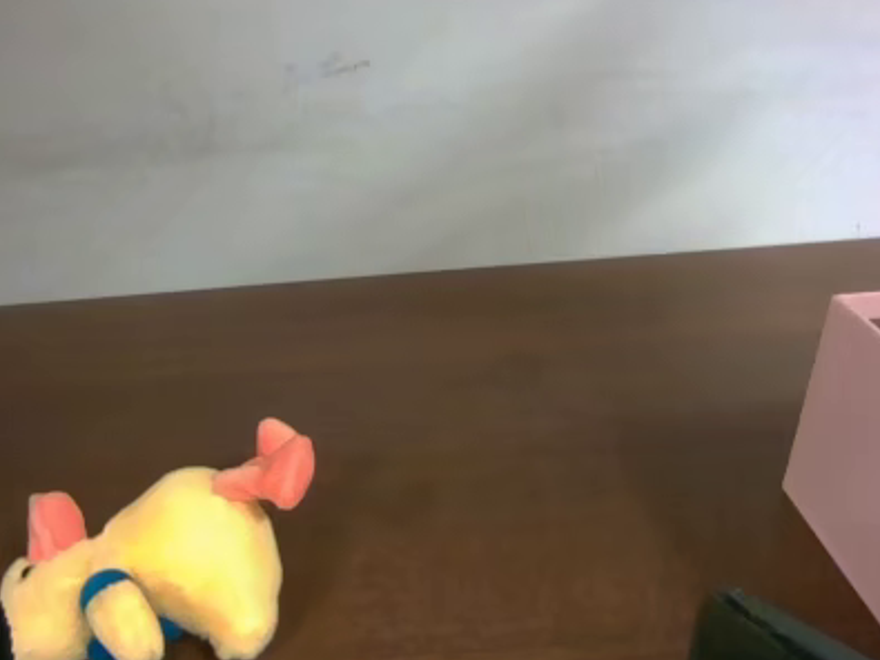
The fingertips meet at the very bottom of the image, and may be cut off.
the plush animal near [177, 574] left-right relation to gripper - left
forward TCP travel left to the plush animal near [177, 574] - 15.2 centimeters
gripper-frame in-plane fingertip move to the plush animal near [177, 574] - left: 7.0 centimeters, down: 12.6 centimeters
